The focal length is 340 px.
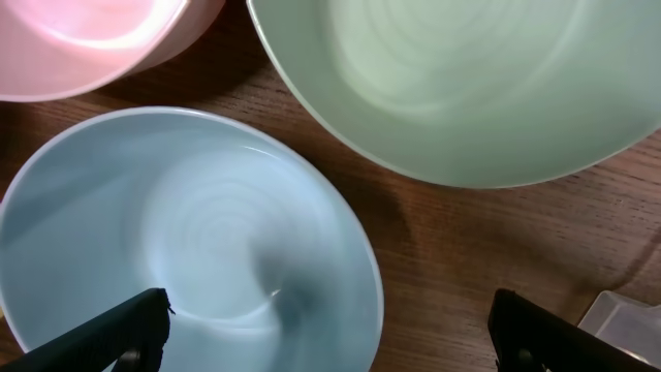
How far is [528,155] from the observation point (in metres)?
0.094

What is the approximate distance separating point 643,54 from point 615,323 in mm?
113

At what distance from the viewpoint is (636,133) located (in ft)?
0.260

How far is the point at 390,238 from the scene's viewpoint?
14.2 cm

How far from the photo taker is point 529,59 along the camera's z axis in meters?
0.119

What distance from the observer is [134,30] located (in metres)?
0.125

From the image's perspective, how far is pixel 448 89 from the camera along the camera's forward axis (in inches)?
4.89

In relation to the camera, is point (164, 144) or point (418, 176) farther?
point (164, 144)

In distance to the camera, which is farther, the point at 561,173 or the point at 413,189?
the point at 413,189

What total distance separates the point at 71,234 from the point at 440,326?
0.508 feet

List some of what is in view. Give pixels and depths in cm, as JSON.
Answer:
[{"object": "pale blue bowl", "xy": [176, 249], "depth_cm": 14.9}, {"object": "pink dish", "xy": [93, 41], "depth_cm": 12.7}]

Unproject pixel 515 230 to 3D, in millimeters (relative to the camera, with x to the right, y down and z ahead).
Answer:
(77, 18, 138)

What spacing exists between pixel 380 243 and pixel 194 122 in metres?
0.087

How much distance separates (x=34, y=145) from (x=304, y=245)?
121mm

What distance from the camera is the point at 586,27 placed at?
0.360 feet

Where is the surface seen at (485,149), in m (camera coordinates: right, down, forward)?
(0.048, -0.012, 0.104)

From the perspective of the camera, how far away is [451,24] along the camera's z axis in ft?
0.388

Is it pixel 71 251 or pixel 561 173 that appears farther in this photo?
pixel 71 251
